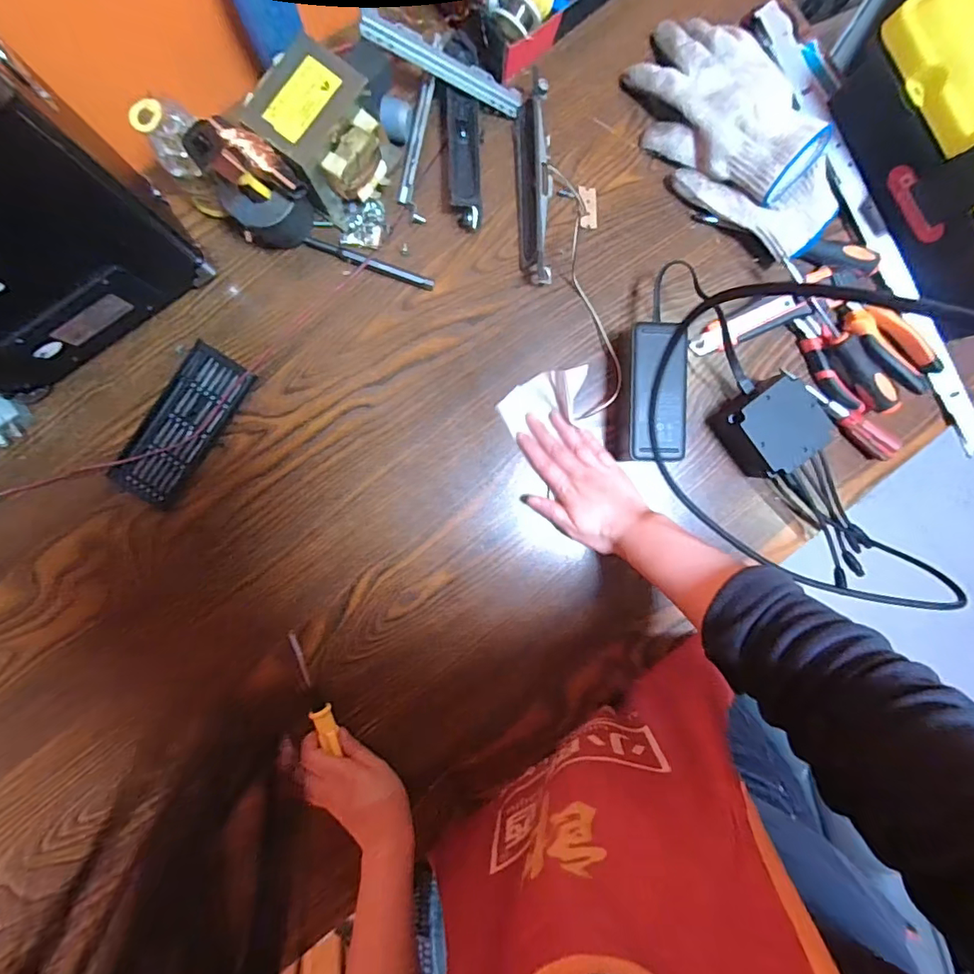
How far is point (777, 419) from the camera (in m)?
0.46
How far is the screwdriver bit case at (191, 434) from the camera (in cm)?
45.9
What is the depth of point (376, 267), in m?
0.46
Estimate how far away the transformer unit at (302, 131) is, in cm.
42.6
